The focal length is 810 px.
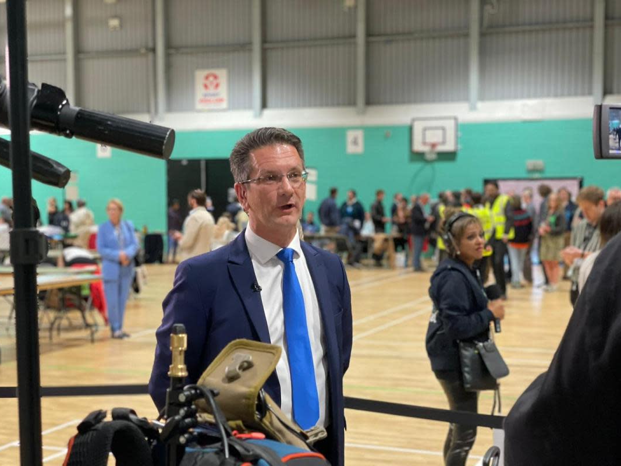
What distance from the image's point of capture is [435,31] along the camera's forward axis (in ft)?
69.6

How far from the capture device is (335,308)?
92.6 inches

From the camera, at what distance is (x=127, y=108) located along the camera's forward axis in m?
23.9

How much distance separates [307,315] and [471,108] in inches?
763

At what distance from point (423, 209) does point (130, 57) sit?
10084mm

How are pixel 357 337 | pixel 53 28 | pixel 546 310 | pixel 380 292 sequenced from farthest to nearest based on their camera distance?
pixel 53 28 > pixel 380 292 > pixel 546 310 > pixel 357 337

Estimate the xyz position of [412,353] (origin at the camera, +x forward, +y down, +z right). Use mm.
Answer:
(9015, 1333, 1130)

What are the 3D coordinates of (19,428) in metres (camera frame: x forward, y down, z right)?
(1.21, 0.29, -0.43)

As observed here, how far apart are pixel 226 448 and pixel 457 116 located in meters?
20.4

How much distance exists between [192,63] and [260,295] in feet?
71.9

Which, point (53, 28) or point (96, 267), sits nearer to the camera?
point (96, 267)

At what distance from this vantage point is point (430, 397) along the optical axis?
6.91 meters

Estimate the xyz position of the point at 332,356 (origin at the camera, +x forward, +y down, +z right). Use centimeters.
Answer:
(224, 34, 6)

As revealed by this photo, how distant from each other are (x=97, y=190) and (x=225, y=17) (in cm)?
641

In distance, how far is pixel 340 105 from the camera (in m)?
22.2

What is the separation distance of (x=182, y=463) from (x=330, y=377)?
3.28ft

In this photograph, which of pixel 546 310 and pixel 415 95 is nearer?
pixel 546 310

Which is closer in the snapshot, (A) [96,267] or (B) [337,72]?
(A) [96,267]

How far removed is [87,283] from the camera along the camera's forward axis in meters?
11.0

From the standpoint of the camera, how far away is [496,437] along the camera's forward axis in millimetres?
3463

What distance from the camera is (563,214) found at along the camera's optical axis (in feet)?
47.2

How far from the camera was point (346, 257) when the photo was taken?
20.5 m

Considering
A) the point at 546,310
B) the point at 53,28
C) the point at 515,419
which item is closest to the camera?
the point at 515,419
